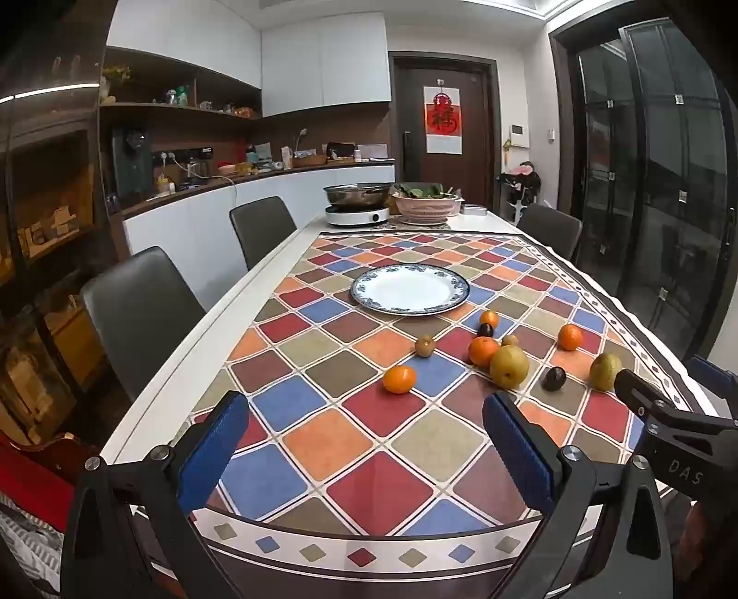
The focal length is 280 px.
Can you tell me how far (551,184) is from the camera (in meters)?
1.700

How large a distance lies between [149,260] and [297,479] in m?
0.859

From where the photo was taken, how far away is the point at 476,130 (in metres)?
2.084

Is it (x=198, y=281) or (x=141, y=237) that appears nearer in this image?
(x=141, y=237)

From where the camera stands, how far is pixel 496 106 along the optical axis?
180.0cm

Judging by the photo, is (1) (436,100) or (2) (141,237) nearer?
(2) (141,237)

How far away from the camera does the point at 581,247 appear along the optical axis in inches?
64.86

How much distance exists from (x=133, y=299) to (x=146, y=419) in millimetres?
583

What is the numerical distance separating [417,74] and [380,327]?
265.4 cm

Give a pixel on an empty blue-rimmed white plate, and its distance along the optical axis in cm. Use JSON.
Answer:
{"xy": [410, 290], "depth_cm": 52.7}

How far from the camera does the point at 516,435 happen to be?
0.256ft

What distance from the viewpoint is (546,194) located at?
1.808 m

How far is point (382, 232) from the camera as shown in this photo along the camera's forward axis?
920 millimetres

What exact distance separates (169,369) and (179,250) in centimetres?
84.4

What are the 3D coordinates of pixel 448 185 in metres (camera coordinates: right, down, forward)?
(0.772, -1.192, 2.383)

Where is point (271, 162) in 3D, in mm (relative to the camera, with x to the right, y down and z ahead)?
(-806, -1290, 2081)

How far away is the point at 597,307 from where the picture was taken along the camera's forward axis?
1.443ft

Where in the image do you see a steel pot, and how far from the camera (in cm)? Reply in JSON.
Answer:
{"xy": [356, 202], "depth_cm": 97.0}

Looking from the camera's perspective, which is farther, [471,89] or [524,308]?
[471,89]
